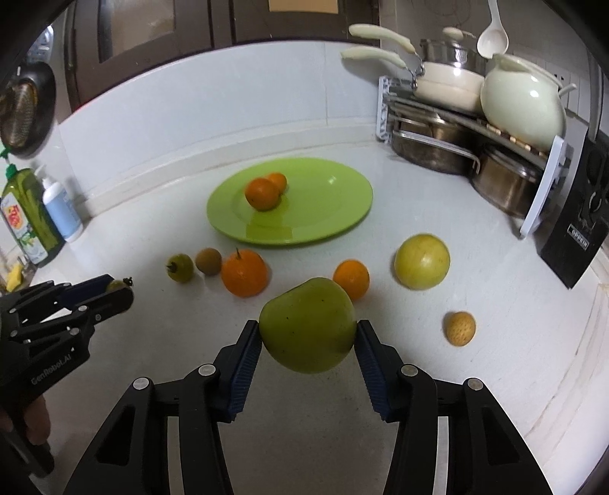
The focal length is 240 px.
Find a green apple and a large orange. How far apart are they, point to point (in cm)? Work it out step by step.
Green apple: at (307, 327), depth ≈ 9.7 cm
Large orange: at (244, 273), depth ≈ 18.7 cm
Offset across the image ≈ 5.5 cm
Depth offset = 18.7 − 9.7 = 9.0 cm
Distance = √(offset across the image² + depth offset²) = √(5.5² + 9.0²) = 10.5 cm
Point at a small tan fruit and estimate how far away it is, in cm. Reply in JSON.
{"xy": [461, 323], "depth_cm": 14.8}
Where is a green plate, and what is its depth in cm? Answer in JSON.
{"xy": [326, 198], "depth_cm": 30.3}
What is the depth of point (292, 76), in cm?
36.0
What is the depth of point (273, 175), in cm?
30.2
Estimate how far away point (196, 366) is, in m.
0.159
